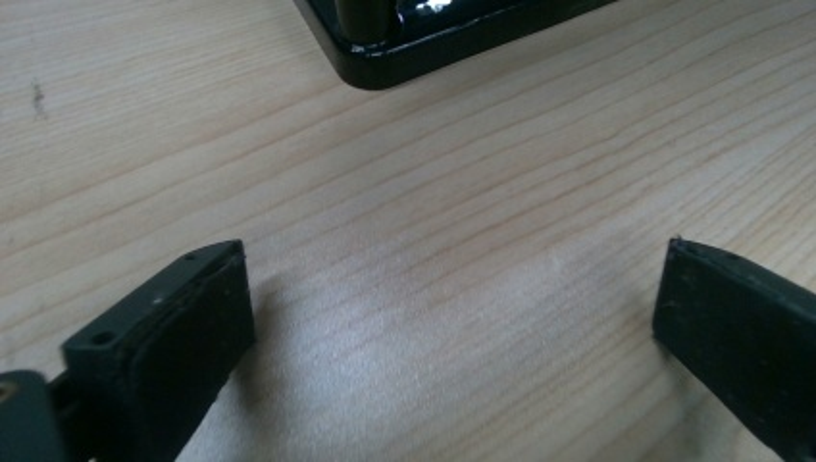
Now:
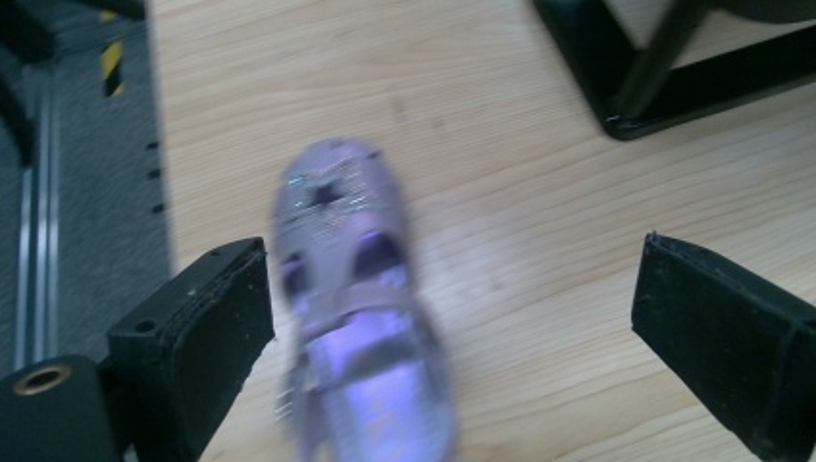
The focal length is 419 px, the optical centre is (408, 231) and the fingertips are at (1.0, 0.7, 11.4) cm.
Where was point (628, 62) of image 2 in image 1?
out of view
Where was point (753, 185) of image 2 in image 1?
[609, 137]
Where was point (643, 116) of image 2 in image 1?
[393, 33]
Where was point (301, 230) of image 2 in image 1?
out of view
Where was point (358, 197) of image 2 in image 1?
out of view
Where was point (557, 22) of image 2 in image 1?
out of view
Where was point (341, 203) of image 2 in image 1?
out of view
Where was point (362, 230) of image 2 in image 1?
out of view
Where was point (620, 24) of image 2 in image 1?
out of view
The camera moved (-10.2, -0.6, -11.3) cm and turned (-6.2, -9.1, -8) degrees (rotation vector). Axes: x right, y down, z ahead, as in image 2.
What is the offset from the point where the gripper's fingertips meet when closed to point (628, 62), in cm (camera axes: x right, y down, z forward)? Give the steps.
Match in image 1: out of view, so can't triangulate
Depth by eye ≈ 23.7 cm
Right of the camera ≈ 12.6 cm
Down from the camera ≈ -9.6 cm
Offset = (right, down, depth) - fingertips = (12.6, -9.6, 23.7) - (1.0, 0.7, 11.4) = (11.6, -10.3, 12.3) cm
Would closing now pinch that exact spot? no
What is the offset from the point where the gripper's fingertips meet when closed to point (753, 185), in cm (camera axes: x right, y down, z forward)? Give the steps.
Match in image 1: (609, 137)
Lens distortion: small
Without the rotation = (609, 137) rotated by (6.2, 9.1, 8) degrees = (723, 114)
Shift in y = 114 - 185 = -71 px
Pixels from centre = 114 - 231 = -117 px
Depth = (focal length · move down - pixels from centre · move ahead) / shift = (419 · (-0.6) - (-117) · (-11.3)) / (-71) = (-251.4 - 1322.1) / (-71) = -1573.5 / (-71) = 22.2 cm
Right of the camera ≈ 18.5 cm
Down from the camera ≈ -2.4 cm
Offset = (right, down, depth) - fingertips = (18.5, -2.4, 22.2) - (1.0, 0.7, 11.4) = (17.5, -3.1, 10.8) cm
Would closing now pinch that exact spot? no
